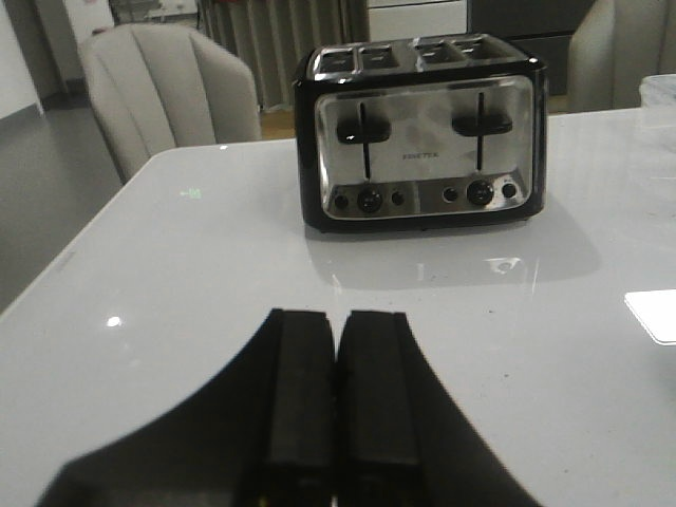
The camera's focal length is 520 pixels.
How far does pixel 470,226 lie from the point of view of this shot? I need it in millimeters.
Roughly 580 mm from the viewpoint.
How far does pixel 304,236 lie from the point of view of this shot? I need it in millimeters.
Roughly 597 mm from the viewpoint.
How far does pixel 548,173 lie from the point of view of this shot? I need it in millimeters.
Roughly 696 mm from the viewpoint.
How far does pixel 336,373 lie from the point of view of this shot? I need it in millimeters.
Roughly 95 mm from the viewpoint.
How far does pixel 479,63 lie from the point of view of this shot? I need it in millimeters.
Roughly 502 mm from the viewpoint.
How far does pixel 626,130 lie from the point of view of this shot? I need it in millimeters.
Roughly 820 mm from the viewpoint.
